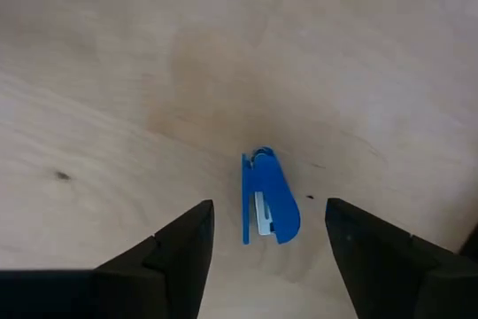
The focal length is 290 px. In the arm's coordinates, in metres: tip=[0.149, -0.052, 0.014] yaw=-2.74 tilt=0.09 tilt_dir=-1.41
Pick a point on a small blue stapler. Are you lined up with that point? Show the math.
Small blue stapler: at (266, 197)
Going straight down, the gripper lands at: (267, 204)
Offset right in the image: about 0.000 m
Offset up in the image: about 0.002 m
Image right, in the arm's axes = (cos(yaw), sin(yaw)) = (cos(-2.74), sin(-2.74)) = (-0.920, -0.391)
Image up, in the arm's axes = (-sin(yaw), cos(yaw)) = (0.391, -0.920)
Move = offset right * image right + offset up * image up = 0.000 * (-0.920, -0.391) + 0.002 * (0.391, -0.920) = (0.001, -0.002) m
Goal = tip + move = (0.149, -0.052) + (0.001, -0.002) = (0.150, -0.054) m
Distance to move = sqrt(0.001^2 + (-0.002)^2) = 0.002 m
Lined up (within 0.02 m)? 0.002 < 0.02, so yes
